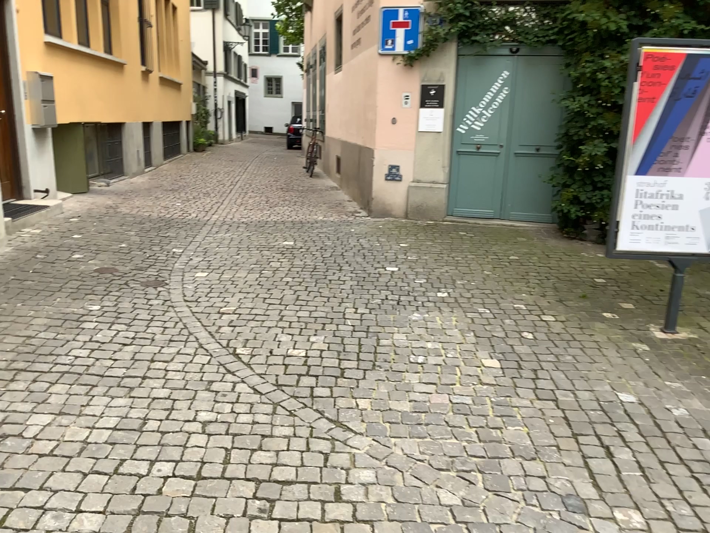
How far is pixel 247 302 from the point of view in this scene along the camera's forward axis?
4.47 meters

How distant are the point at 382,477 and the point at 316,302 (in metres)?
2.19

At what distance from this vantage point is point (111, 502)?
7.05 ft

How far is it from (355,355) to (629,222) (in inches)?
81.0

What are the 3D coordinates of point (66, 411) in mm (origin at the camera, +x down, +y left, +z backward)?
(668, 1311, -2738)

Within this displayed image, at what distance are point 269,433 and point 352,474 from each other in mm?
473

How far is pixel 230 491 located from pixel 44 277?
10.4 ft

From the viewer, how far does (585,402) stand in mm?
3156

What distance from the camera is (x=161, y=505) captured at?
2.16 m

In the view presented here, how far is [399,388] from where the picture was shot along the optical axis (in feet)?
10.5

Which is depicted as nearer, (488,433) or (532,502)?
(532,502)

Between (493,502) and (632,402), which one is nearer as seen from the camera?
(493,502)

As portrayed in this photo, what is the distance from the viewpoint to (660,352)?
12.6 feet

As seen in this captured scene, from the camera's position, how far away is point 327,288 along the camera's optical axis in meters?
4.84

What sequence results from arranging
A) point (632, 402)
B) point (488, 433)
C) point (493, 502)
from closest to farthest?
1. point (493, 502)
2. point (488, 433)
3. point (632, 402)

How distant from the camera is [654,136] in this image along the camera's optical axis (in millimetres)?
3795

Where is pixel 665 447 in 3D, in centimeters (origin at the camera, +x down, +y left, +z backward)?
(85, -149, -277)

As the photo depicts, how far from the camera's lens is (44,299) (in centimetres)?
416

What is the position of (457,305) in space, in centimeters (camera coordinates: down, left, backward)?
(30, -83, -453)

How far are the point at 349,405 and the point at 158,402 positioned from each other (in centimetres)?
95

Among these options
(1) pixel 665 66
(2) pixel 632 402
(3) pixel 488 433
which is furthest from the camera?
(1) pixel 665 66

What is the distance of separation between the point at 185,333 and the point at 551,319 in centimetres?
258
